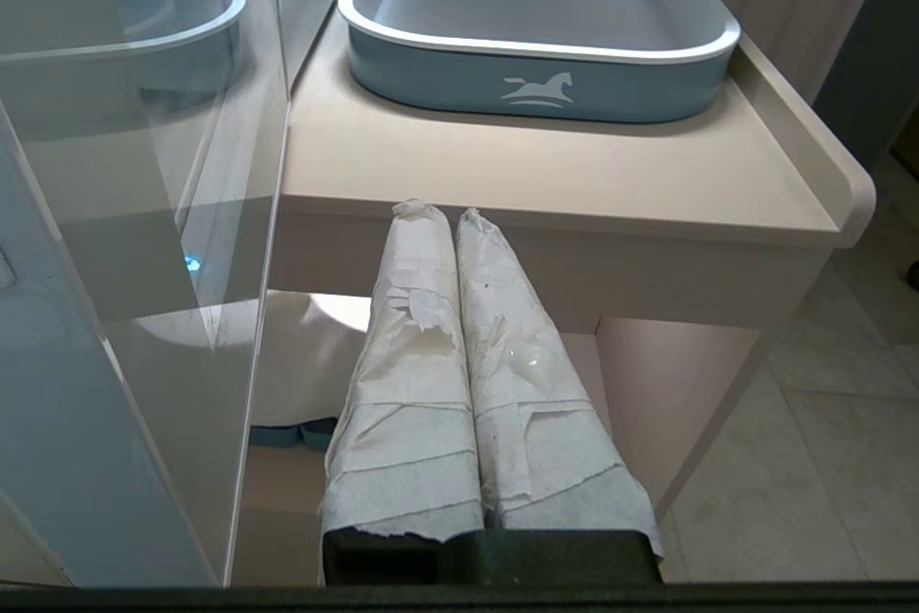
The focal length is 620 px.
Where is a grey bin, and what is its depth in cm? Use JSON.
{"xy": [521, 27], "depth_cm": 64.8}
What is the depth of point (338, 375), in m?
0.70
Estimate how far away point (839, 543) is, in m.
1.17
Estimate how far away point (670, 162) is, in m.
0.46
